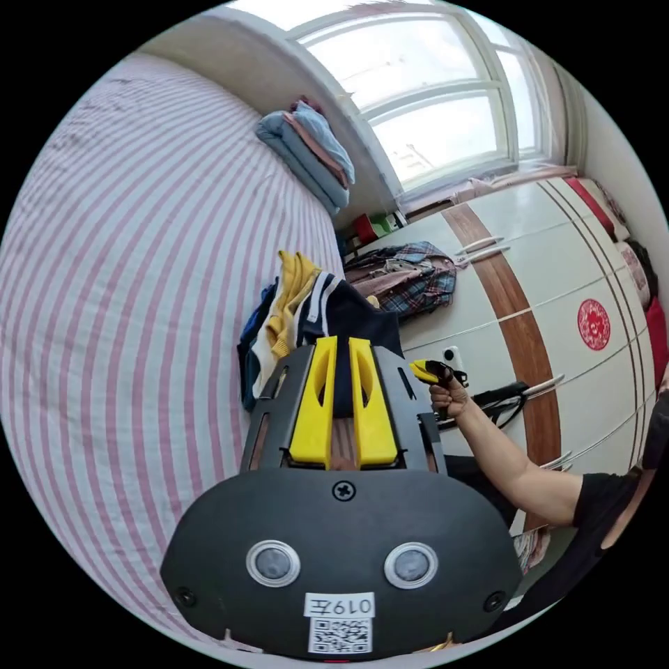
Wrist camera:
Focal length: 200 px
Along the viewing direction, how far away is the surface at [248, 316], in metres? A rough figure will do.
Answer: 0.38 metres
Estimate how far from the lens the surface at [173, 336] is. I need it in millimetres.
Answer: 237 millimetres
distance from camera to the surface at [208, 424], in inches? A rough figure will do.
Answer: 10 inches
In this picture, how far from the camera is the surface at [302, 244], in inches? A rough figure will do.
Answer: 25 inches
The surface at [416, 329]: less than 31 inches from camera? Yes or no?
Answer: no
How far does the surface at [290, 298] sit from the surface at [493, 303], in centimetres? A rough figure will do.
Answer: 131 centimetres
